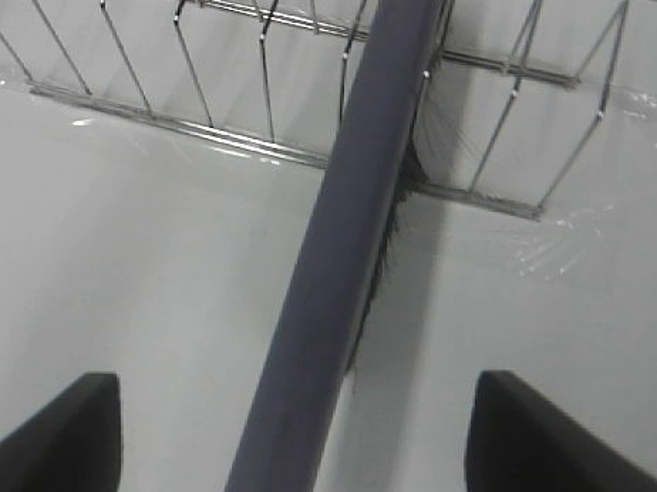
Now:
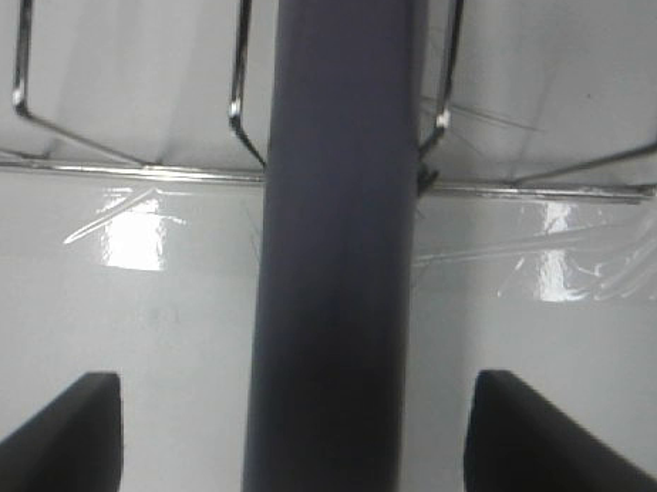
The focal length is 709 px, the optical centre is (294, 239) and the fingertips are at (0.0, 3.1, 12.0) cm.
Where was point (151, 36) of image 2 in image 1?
[289, 82]
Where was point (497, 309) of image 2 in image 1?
[452, 269]
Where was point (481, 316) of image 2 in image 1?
[442, 270]
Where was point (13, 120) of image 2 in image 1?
[204, 111]
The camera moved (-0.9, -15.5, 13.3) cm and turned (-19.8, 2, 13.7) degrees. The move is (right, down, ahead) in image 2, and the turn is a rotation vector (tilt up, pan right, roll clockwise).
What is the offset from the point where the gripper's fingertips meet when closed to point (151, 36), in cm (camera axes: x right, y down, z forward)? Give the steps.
Same point in image 1: (289, 82)
Lens distortion: small
With the camera's turn undone = (289, 82) rotated by (19.8, -2, -13.7) degrees = (186, -197)
Disparity in y = -197 - 36 = -233 px
Pixels from centre = -197 - 239 = -436 px
Depth = (focal length * move down - pixels from centre * move ahead) / disparity = (709 * (-15.5) - (-436) * 13.3) / (-233) = (-10989.5 - (-5798.8)) / (-233) = -5190.7 / (-233) = 22.3 cm
Right of the camera = (x - centre x) * depth / focal length = (151 - 294) * 22.3 / 709 = -4.5 cm
Down from the camera = (y - centre y) * depth / focal length = (36 - 239) * 22.3 / 709 = -6.4 cm
From the fingertips = (right, down, depth) - fingertips = (-4.5, -6.4, 22.3) - (0.0, 3.1, 12.0) = (-4.5, -9.5, 10.3) cm
Is that point where the fingertips would close? no
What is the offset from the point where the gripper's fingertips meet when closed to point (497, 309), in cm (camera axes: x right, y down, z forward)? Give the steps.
Same point in image 1: (452, 269)
Lens distortion: small
With the camera's turn undone = (452, 269) rotated by (19.8, -2, -13.7) degrees = (407, -18)
Disparity in y = -18 - 309 = -327 px
Pixels from centre = -18 - 239 = -257 px
Depth = (focal length * move down - pixels from centre * move ahead) / disparity = (709 * (-15.5) - (-257) * 13.3) / (-327) = (-10989.5 - (-3418.1)) / (-327) = -7571.4 / (-327) = 23.2 cm
Right of the camera = (x - centre x) * depth / focal length = (497 - 294) * 23.2 / 709 = 6.6 cm
Down from the camera = (y - centre y) * depth / focal length = (309 - 239) * 23.2 / 709 = 2.3 cm
From the fingertips = (right, down, depth) - fingertips = (6.6, 2.3, 23.2) - (0.0, 3.1, 12.0) = (6.6, -0.8, 11.2) cm
Is that point where the fingertips would close? no
